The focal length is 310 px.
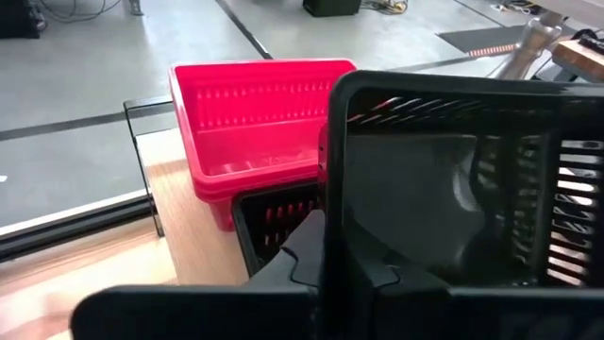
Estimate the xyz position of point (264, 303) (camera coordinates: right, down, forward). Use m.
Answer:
(-0.004, 0.015, 0.034)

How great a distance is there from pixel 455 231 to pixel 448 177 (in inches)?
1.27

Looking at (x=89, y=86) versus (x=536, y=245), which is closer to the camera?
(x=536, y=245)

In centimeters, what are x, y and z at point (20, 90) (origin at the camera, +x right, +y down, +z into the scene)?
(-163.9, -47.6, 174.7)

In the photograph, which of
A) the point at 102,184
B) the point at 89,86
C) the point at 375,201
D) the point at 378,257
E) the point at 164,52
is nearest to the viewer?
the point at 378,257

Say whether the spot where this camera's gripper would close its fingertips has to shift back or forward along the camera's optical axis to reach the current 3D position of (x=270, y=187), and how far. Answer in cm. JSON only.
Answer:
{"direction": "forward", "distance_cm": 6.1}

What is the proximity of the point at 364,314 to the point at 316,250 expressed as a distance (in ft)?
0.057

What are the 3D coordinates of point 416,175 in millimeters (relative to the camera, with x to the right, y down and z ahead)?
(62, 1, 168)

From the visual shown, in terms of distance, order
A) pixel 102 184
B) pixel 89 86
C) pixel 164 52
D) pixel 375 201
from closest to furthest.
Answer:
pixel 375 201 → pixel 102 184 → pixel 89 86 → pixel 164 52

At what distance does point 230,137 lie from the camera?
0.858ft

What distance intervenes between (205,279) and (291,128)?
0.149 metres

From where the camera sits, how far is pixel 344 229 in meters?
0.086

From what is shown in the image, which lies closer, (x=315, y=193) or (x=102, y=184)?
(x=315, y=193)

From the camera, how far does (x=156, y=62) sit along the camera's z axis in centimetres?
217.1

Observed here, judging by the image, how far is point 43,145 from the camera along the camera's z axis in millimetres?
1505

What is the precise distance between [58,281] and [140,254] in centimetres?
7.8

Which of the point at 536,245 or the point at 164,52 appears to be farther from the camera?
the point at 164,52

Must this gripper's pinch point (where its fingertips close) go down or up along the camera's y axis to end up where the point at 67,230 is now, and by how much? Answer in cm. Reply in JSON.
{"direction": "down", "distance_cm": 4.6}

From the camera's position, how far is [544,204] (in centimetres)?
17.8

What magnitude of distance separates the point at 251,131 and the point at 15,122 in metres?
1.979

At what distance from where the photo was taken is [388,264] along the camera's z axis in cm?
6.6

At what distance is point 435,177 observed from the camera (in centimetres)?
17.1

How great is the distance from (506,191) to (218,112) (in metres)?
0.214

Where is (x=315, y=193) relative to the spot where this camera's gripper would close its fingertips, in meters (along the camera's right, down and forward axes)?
(-0.003, -0.007, 0.067)

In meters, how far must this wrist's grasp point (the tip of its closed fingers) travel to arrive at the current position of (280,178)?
0.068

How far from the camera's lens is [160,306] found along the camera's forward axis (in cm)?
3.3

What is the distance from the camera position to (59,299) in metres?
0.301
